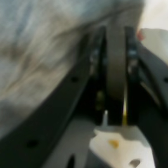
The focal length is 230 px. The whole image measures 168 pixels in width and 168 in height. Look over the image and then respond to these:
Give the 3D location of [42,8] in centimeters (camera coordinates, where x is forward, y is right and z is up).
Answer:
(14.5, -2.5, 4.8)

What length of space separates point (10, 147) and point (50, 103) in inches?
0.74

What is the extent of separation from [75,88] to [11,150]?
0.030 meters

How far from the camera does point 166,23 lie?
127 millimetres

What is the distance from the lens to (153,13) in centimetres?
12.8

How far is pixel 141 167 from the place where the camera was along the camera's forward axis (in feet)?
0.513

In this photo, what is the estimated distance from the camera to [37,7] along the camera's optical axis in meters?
0.146

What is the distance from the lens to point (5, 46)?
0.164 meters

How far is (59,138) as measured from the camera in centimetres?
6.4

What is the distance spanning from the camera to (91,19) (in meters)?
0.134

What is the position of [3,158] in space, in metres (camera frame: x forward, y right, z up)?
(0.058, -0.018, -0.017)

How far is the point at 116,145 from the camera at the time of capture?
0.156m

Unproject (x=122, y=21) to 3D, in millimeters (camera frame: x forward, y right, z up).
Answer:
(129, 23, 37)

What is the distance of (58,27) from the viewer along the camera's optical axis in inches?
5.66
